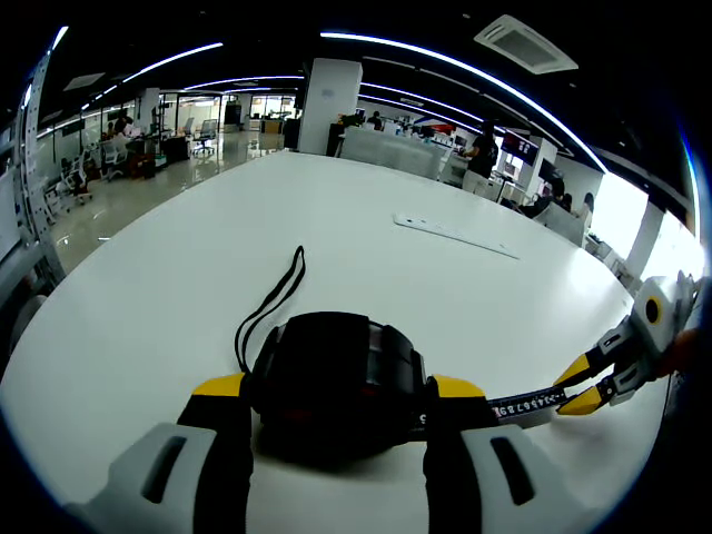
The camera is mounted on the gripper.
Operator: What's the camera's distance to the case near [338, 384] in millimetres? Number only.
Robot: 72
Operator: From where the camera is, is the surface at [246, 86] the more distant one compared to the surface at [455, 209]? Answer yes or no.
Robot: Yes
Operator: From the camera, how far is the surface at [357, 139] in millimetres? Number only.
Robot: 943
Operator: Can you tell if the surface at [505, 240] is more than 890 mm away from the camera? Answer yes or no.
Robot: No
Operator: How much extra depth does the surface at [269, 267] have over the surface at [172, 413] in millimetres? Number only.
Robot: 146
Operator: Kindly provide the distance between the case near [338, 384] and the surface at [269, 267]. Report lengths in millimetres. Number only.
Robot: 199
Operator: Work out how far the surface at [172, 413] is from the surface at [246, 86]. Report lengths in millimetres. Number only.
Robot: 7014
